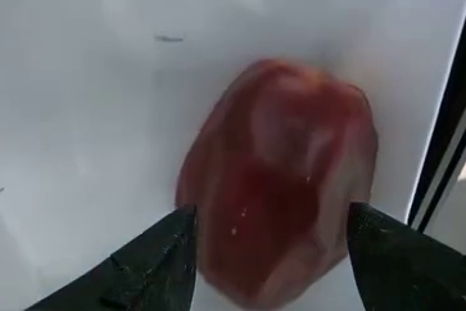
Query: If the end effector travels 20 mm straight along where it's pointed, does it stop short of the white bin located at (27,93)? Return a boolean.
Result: true
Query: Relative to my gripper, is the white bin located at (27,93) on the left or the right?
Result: left
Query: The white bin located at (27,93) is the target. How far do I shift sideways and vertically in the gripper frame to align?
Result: left 77 mm; up 28 mm
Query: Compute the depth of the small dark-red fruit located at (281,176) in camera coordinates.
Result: 123 mm
